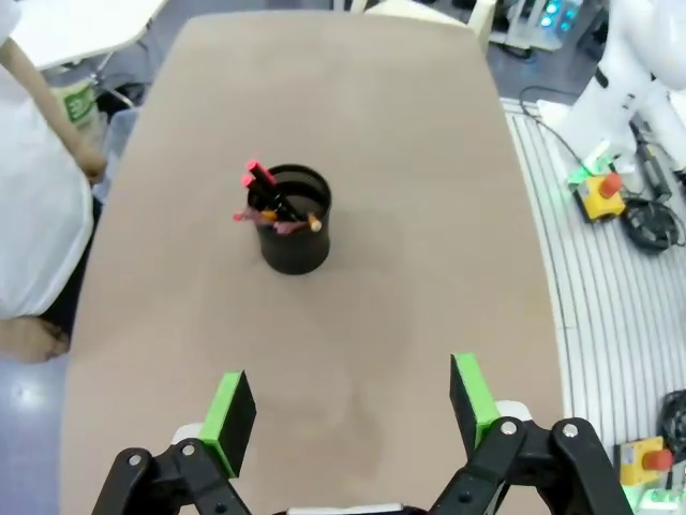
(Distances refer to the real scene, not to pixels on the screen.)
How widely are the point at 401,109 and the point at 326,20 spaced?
0.938ft

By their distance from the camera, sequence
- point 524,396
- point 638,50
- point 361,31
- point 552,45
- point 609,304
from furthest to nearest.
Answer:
point 552,45 → point 361,31 → point 609,304 → point 638,50 → point 524,396

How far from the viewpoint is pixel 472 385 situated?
118 millimetres

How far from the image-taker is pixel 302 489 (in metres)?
0.35

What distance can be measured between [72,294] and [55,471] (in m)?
1.14

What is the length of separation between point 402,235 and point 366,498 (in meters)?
0.31

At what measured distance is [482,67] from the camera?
63.3cm

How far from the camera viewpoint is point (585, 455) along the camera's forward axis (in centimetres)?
7.8

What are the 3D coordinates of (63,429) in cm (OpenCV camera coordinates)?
(-33.8, 19.8, 34.9)

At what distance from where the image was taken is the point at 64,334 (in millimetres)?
557

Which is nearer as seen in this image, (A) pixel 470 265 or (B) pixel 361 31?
(A) pixel 470 265

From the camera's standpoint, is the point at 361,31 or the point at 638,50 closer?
the point at 638,50

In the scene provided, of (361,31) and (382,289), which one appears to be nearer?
(382,289)

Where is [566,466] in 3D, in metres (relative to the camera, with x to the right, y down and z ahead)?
(0.058, 0.053, 0.080)

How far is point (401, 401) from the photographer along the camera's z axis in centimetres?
39.4

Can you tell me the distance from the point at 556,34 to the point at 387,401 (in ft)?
9.96

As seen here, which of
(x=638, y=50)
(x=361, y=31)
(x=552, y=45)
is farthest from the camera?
(x=552, y=45)

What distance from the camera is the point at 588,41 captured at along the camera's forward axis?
2301mm

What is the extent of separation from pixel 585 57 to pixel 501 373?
303.0 cm

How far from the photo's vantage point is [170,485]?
3.56 inches

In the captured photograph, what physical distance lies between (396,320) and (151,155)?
415mm

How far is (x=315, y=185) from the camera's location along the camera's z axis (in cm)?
39.2

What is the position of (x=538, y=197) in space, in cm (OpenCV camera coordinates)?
(37.2, -12.7, 67.9)
